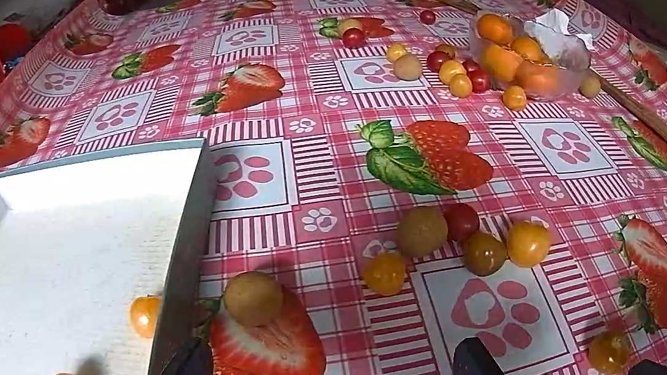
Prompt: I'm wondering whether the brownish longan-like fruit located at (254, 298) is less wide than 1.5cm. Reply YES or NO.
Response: NO

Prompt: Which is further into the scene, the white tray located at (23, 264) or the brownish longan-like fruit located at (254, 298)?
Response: the white tray

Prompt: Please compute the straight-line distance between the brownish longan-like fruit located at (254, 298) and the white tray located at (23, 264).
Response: 18.1cm

